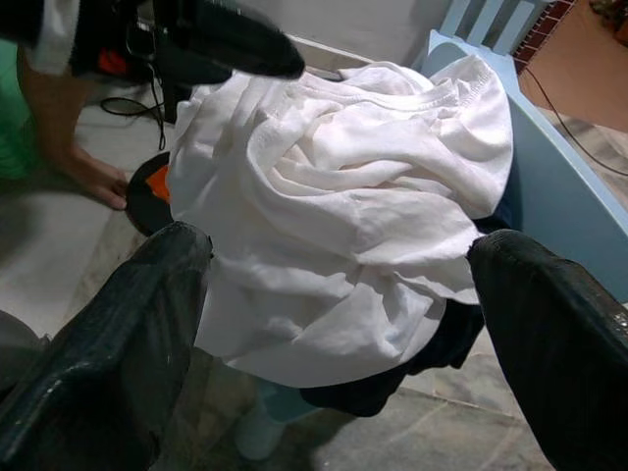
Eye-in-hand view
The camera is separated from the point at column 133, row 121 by 116.8 cm.
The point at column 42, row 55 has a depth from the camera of 16.0 cm.
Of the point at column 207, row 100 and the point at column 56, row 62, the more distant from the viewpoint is the point at column 207, row 100.
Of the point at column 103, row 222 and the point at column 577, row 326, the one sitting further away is the point at column 103, row 222.
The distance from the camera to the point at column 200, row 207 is 28.1 cm.
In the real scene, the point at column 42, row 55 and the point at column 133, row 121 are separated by 112.0 cm, point to point.
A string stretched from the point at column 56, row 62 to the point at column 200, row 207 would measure 13.2 cm.
